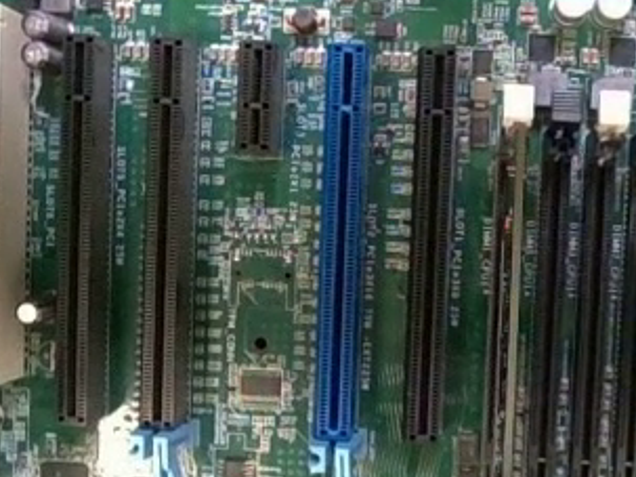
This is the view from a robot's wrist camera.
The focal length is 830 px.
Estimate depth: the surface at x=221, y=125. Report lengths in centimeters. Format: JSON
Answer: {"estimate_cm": 20.0}
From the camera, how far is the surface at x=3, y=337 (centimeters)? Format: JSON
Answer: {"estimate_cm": 19.7}
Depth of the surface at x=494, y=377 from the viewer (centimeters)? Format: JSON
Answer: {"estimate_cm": 18.9}
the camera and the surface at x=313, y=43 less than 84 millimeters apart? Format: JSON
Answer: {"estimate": false}
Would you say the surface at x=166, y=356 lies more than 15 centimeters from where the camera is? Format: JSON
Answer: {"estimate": true}
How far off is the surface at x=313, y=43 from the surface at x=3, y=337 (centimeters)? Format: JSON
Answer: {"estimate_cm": 9.8}
